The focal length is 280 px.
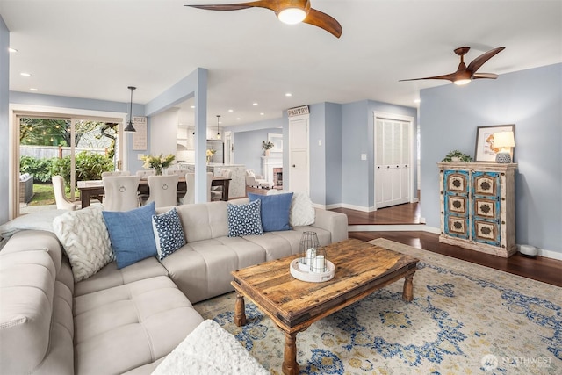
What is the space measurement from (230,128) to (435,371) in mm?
10367

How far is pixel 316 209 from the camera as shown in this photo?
3.67 metres

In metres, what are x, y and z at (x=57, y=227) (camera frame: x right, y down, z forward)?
(-1.57, 0.28, 1.97)

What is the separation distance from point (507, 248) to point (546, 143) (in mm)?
1474

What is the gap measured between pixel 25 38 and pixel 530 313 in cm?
556

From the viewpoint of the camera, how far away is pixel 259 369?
1024 mm

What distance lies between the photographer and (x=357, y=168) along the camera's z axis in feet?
20.5

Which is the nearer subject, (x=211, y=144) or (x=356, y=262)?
(x=356, y=262)

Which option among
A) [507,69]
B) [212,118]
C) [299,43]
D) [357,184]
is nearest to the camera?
[299,43]

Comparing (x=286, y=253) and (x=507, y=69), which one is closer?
(x=286, y=253)

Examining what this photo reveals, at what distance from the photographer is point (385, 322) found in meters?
2.17

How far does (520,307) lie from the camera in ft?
7.86

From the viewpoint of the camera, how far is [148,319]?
150 centimetres

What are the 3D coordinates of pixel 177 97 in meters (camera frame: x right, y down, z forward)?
(-1.73, -1.50, 4.70)

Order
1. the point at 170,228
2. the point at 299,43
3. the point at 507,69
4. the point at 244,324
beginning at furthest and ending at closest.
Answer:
the point at 507,69, the point at 299,43, the point at 170,228, the point at 244,324

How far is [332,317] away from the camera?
2.23m

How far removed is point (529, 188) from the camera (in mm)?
3850

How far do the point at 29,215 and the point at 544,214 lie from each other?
18.6ft

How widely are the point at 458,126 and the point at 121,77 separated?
18.0 ft

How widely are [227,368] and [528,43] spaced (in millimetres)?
4148

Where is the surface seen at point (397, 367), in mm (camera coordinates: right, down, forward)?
(710, 1099, 1713)

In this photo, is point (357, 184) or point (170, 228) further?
point (357, 184)

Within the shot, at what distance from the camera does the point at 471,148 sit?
14.5ft
